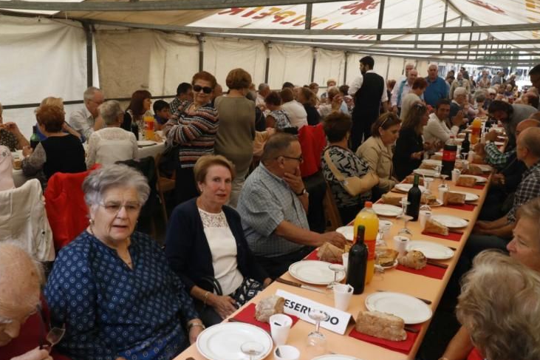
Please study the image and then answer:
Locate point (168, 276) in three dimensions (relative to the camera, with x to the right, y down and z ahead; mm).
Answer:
(-493, 470, 2145)

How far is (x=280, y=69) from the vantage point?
1298cm

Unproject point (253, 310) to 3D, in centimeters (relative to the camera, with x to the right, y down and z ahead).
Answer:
(-7, 56, 191)

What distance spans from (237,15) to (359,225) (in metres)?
5.89

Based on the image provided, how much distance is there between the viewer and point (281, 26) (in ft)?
26.6

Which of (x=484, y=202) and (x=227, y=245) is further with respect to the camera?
(x=484, y=202)

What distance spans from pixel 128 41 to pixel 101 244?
266 inches

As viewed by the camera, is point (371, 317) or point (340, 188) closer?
point (371, 317)

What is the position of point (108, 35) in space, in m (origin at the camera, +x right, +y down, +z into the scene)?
(-2.71, -2.42, 7.44)

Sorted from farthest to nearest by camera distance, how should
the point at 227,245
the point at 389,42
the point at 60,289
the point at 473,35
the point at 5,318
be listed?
the point at 473,35 > the point at 389,42 > the point at 227,245 > the point at 60,289 > the point at 5,318

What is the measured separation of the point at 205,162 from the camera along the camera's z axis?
254 cm

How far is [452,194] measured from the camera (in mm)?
3737

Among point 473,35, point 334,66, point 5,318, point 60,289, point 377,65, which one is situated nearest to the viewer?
point 5,318

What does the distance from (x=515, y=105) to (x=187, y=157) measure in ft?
15.6

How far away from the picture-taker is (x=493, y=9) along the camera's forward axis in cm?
757

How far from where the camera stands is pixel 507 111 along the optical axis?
6.03m

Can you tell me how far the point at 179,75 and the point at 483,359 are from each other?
28.5 ft

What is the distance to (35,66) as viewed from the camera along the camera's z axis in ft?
21.2

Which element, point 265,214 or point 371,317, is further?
point 265,214

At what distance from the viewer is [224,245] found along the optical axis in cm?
254

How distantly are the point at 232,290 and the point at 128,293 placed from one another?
0.81 metres

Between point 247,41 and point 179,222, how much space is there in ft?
31.3

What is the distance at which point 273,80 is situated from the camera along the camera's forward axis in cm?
1285
